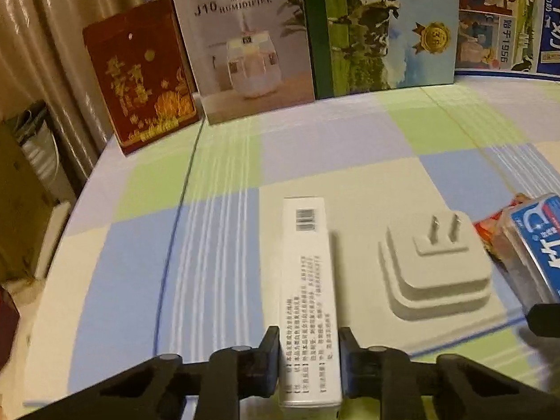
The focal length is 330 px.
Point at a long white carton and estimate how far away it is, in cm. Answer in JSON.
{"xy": [308, 283], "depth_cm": 14.7}
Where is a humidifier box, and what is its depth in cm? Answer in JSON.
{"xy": [248, 42], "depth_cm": 30.0}
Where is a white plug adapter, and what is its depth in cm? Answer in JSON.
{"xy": [435, 265], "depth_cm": 17.1}
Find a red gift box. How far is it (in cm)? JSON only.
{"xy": [141, 78], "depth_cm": 30.0}
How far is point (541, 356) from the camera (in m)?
0.15
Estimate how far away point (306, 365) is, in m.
0.12
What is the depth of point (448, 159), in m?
0.28
